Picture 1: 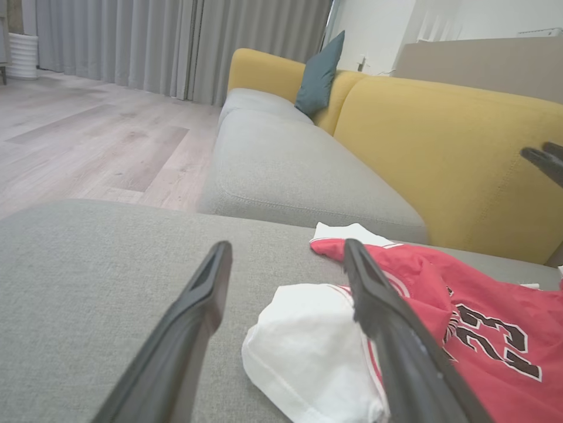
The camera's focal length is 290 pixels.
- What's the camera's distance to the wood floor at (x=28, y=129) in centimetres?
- about 152.5cm
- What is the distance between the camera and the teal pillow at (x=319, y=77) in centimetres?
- about 180.7cm
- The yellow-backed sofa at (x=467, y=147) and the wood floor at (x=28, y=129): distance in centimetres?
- about 201.7cm
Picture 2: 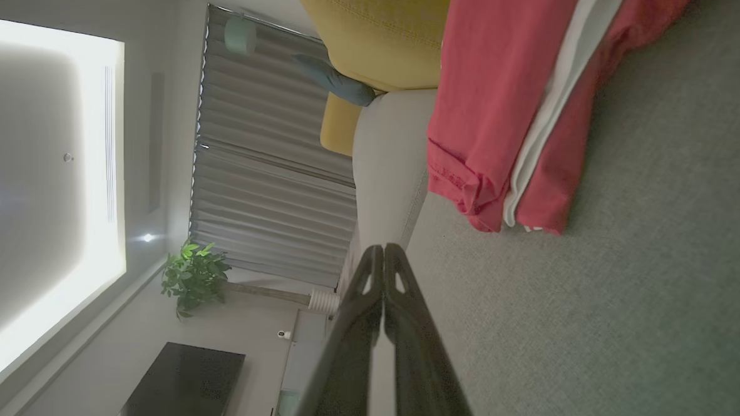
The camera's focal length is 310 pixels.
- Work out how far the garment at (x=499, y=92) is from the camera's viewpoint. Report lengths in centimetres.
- about 17.8cm
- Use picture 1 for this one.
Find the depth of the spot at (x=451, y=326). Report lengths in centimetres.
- about 28.8cm
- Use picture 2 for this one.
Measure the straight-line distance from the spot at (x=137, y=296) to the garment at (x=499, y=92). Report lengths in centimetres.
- about 417.2cm
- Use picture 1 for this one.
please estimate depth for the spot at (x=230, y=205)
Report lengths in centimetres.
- about 60.1cm
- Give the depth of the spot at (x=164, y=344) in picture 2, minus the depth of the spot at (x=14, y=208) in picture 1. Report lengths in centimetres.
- 184.0cm
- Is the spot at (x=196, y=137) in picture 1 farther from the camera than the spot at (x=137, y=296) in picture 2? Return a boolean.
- false
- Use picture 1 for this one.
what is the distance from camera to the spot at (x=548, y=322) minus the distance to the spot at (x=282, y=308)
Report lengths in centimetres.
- about 9.1cm
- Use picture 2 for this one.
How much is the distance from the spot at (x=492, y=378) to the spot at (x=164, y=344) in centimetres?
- about 341.1cm
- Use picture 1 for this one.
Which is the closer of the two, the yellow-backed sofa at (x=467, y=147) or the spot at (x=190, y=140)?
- the yellow-backed sofa at (x=467, y=147)
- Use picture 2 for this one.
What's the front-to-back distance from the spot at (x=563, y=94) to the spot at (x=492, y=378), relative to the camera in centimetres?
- about 3.9cm
